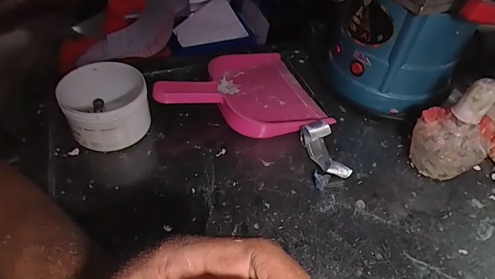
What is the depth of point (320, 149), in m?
0.388
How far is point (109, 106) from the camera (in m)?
0.373
